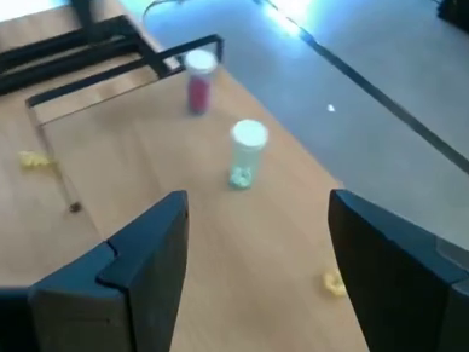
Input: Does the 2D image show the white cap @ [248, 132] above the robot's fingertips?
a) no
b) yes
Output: b
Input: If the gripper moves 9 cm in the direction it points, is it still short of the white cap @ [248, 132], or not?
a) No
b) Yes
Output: b
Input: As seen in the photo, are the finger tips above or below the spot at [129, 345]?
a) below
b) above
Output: b
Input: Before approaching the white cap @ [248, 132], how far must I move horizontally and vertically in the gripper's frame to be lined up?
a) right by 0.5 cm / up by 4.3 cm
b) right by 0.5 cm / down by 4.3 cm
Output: b
